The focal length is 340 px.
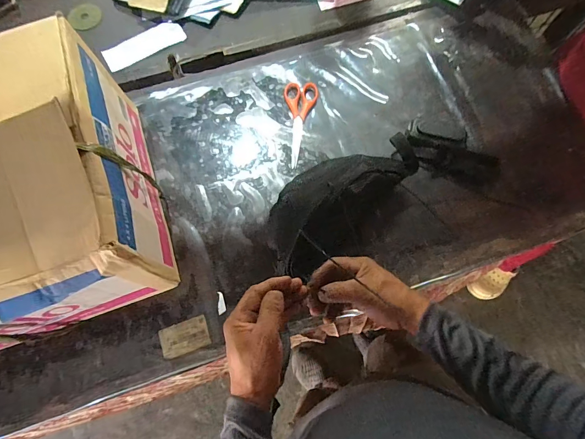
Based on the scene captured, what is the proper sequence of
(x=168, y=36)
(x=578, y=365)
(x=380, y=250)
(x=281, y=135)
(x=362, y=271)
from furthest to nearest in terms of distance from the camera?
(x=578, y=365) → (x=168, y=36) → (x=281, y=135) → (x=380, y=250) → (x=362, y=271)

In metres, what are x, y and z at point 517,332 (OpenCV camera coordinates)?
(0.883, 0.443, 1.313)

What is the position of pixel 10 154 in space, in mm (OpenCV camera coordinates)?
(-328, -76, 399)

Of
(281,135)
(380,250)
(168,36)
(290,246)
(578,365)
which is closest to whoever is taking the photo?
(290,246)

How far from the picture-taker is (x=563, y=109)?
640 millimetres

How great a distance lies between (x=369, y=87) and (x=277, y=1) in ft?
0.946

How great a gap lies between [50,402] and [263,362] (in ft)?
1.312

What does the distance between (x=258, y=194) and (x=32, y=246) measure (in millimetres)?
335

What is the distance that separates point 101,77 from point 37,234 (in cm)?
27.3

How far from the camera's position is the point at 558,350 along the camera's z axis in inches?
50.57

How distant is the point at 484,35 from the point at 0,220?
3.003 feet

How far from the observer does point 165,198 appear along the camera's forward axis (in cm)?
61.7

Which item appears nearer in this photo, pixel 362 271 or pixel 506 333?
pixel 362 271

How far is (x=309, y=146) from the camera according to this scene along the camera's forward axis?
25.18 inches

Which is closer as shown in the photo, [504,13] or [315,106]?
[315,106]

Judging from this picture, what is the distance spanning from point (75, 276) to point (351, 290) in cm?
32.5

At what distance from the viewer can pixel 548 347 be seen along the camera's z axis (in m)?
1.290

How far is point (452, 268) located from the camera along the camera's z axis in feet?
1.886

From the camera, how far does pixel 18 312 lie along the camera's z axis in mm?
394

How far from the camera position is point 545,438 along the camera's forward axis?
0.318 metres

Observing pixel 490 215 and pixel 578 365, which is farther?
pixel 578 365

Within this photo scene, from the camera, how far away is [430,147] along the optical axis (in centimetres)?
61.6

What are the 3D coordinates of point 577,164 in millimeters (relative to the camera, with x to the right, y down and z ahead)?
(534, -103, 625)
